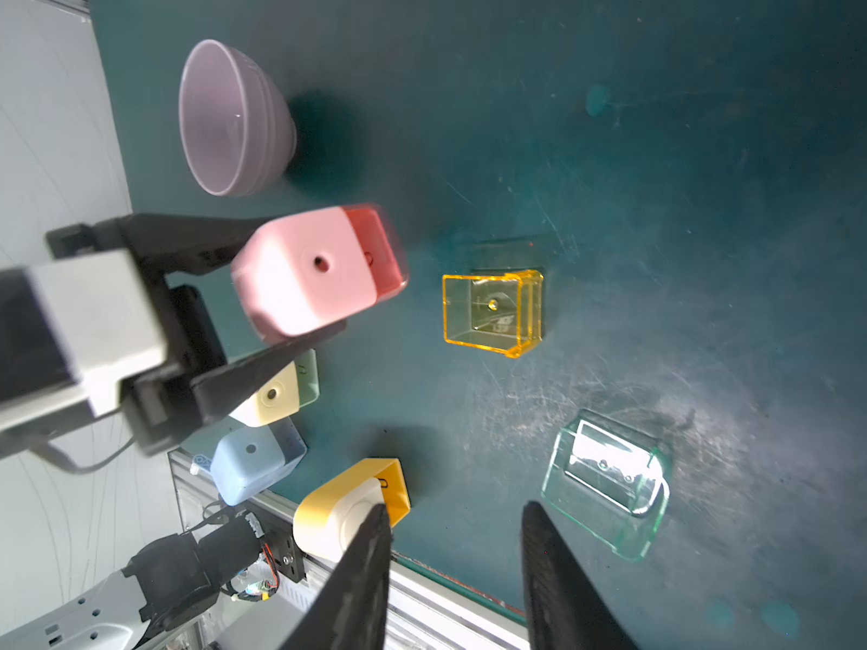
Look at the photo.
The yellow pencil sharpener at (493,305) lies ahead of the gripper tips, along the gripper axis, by 172 mm.
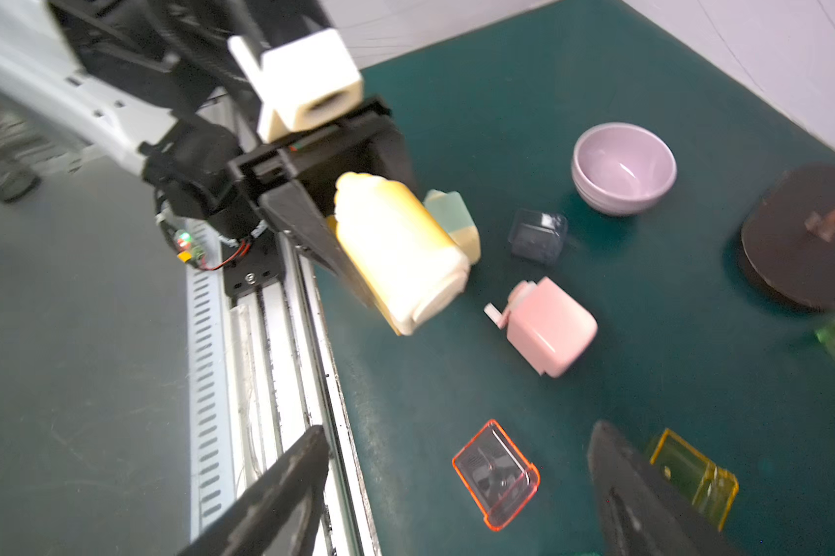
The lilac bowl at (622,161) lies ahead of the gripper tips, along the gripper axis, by 375 mm.
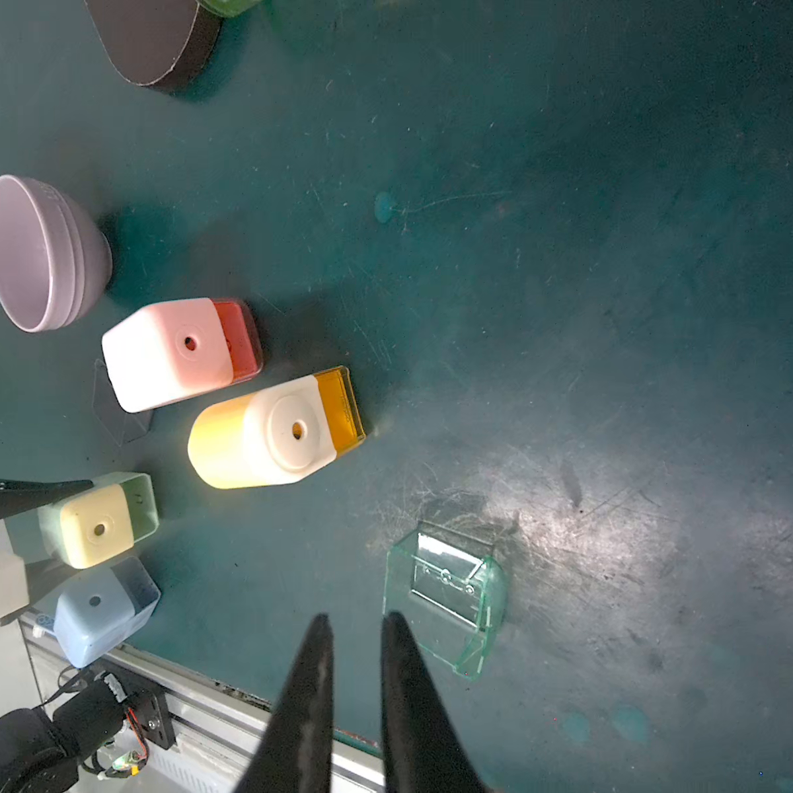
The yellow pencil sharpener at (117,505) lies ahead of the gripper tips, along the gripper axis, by 243 mm.
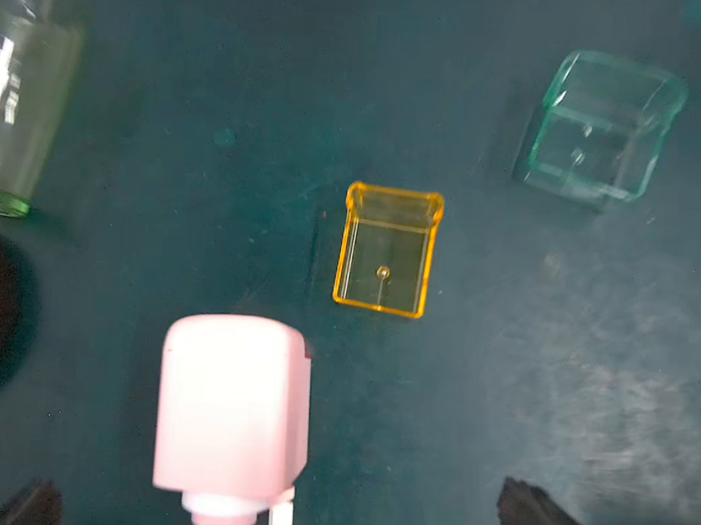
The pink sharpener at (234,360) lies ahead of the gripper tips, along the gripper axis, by 79 mm.
